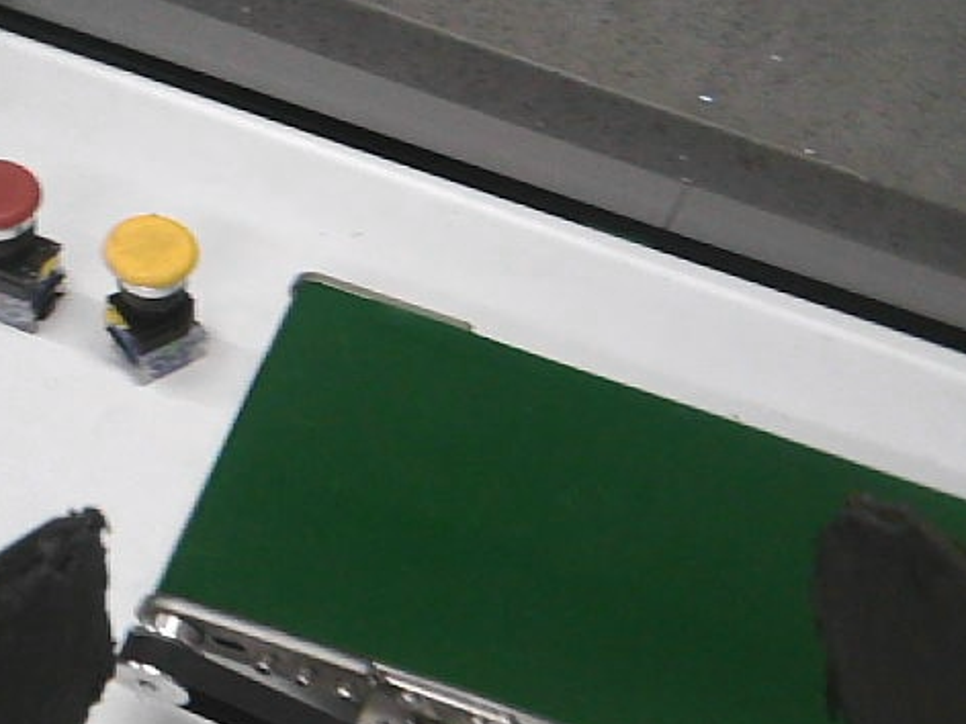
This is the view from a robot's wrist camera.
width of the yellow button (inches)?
1.4
